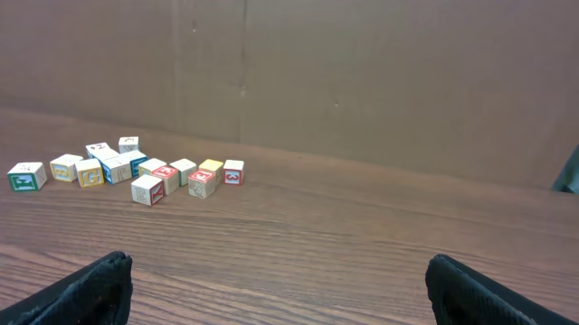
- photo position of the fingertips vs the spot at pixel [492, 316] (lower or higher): Higher
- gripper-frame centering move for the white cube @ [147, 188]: Left 190 mm / down 126 mm
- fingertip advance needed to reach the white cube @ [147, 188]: 272 mm
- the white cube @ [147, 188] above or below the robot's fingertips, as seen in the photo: Above
